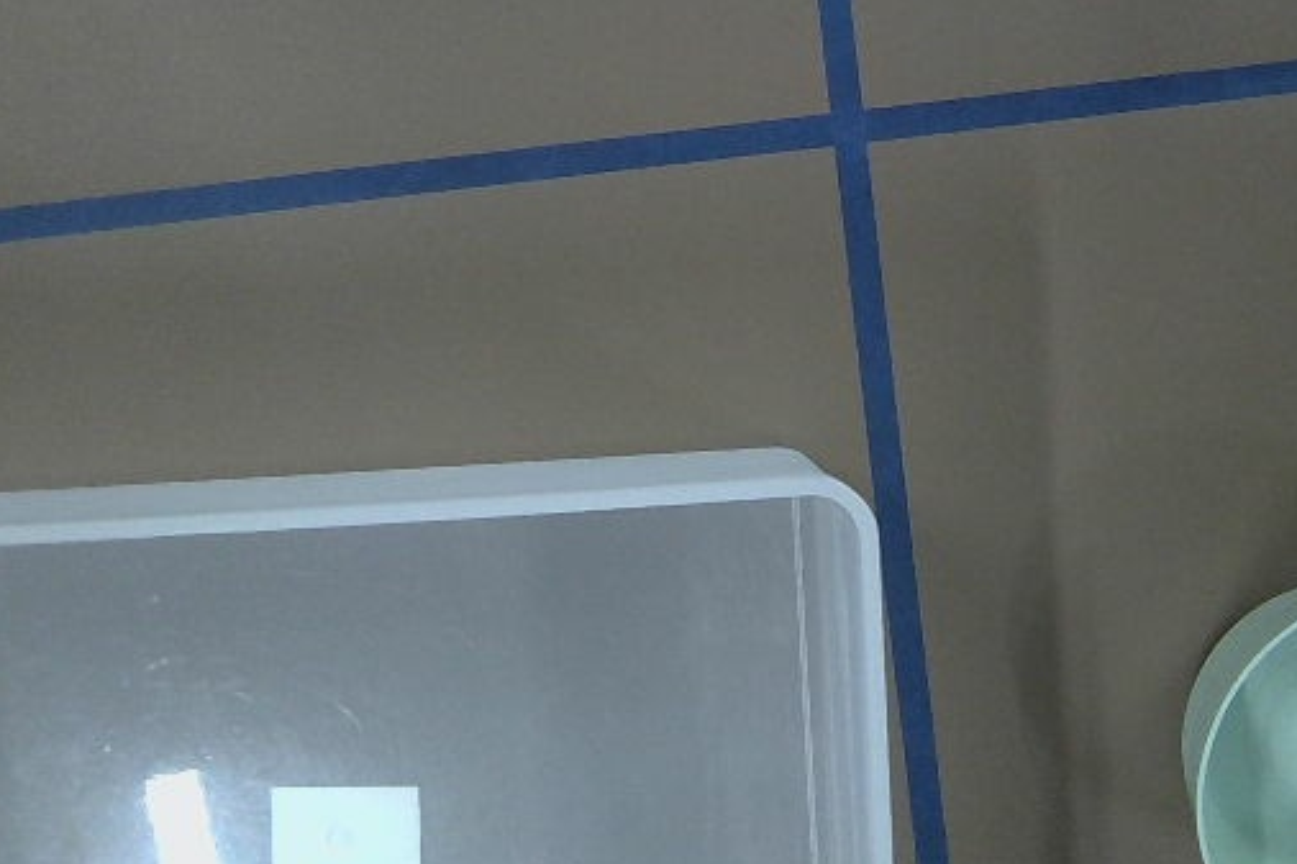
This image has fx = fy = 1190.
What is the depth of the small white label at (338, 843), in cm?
35.6
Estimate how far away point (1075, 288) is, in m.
0.358
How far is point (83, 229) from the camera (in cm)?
35.1
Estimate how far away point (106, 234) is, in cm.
35.1
